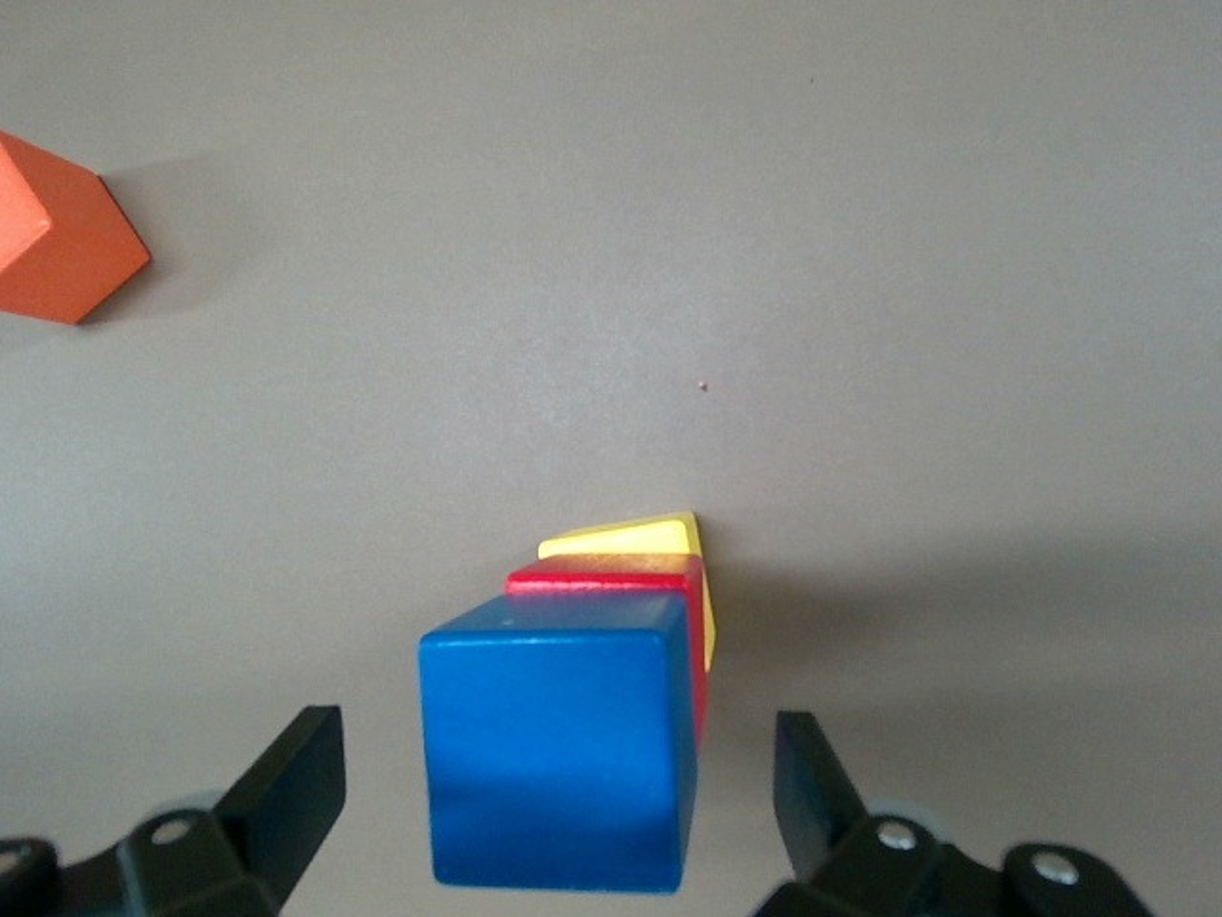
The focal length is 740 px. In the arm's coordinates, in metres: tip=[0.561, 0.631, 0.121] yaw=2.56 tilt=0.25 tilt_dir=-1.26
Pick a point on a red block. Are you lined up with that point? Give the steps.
Red block: pixel (562, 572)
Where the gripper would land: (567, 730)
Gap right in the picture ≈ -0.010 m
Gap up in the picture ≈ 0.032 m
Picture right, in the arm's axes = (cos(yaw), sin(yaw)) = (cos(2.56), sin(2.56)) = (-0.836, 0.549)
Picture up, in the arm's axes = (-sin(yaw), cos(yaw)) = (-0.549, -0.836)
Move = gap right × picture right + gap up × picture up = -0.010 × (-0.836, 0.549) + 0.032 × (-0.549, -0.836) = (-0.009, -0.032) m
New position = tip + move = (0.561, 0.631) + (-0.009, -0.032) = (0.552, 0.599) m
Distance to move = √((-0.009)² + (-0.032)²) = 0.033 m
Lined up (within 0.02 m)? 0.033 ≥ 0.02, so no
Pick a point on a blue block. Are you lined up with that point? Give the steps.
Blue block: pixel (554, 696)
Where the gripper would land: (567, 730)
Gap right in the picture ≈ 0.004 m
Gap up in the picture ≈ 0.014 m
Picture right, in the arm's axes = (cos(yaw), sin(yaw)) = (cos(2.56), sin(2.56)) = (-0.836, 0.549)
Picture up, in the arm's axes = (-sin(yaw), cos(yaw)) = (-0.549, -0.836)
Move = gap right × picture right + gap up × picture up = 0.004 × (-0.836, 0.549) + 0.014 × (-0.549, -0.836) = (-0.011, -0.010) m
New position = tip + move = (0.561, 0.631) + (-0.011, -0.010) = (0.550, 0.621) m
Distance to move = √((-0.011)² + (-0.010)²) = 0.015 m
Lined up (within 0.02 m)? 0.015 < 0.02, so yes
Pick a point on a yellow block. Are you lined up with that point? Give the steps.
Yellow block: pixel (673, 533)
Where the gripper would land: (567, 730)
Gap right in the picture ≈ 0.013 m
Gap up in the picture ≈ 0.038 m
Picture right, in the arm's axes = (cos(yaw), sin(yaw)) = (cos(2.56), sin(2.56)) = (-0.836, 0.549)
Picture up, in the arm's axes = (-sin(yaw), cos(yaw)) = (-0.549, -0.836)
Move = gap right × picture right + gap up × picture up = 0.013 × (-0.836, 0.549) + 0.038 × (-0.549, -0.836) = (-0.032, -0.025) m
New position = tip + move = (0.561, 0.631) + (-0.032, -0.025) = (0.529, 0.606) m
Distance to move = √((-0.032)² + (-0.025)²) = 0.041 m
Lined up (within 0.02 m)? 0.041 ≥ 0.02, so no
